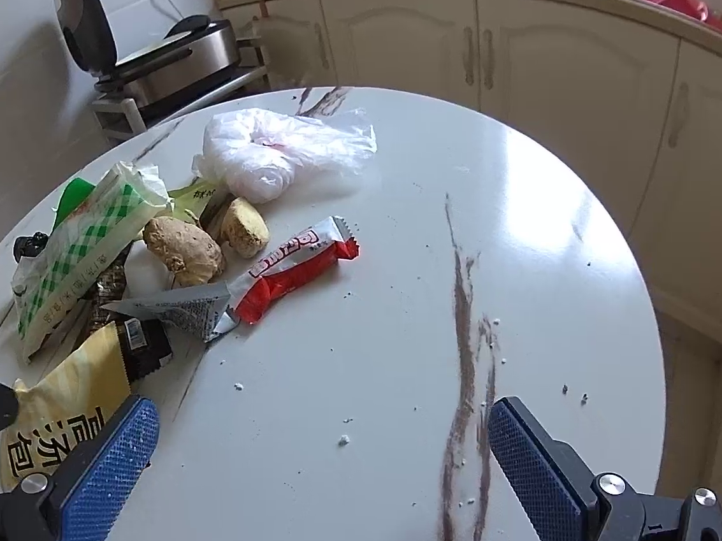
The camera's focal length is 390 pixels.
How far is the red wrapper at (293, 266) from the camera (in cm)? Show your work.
True span ~ 6.5 cm
Endpoints: (230, 308), (348, 231)
Span in the image = sqrt((348 - 230)**2 + (308 - 231)**2) = 141 px
Distance = focal length * true span / span in the image = 390 * 6.5 / 141 = 18.0 cm
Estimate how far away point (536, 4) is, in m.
0.463
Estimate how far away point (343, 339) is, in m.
0.152
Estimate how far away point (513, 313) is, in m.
0.143
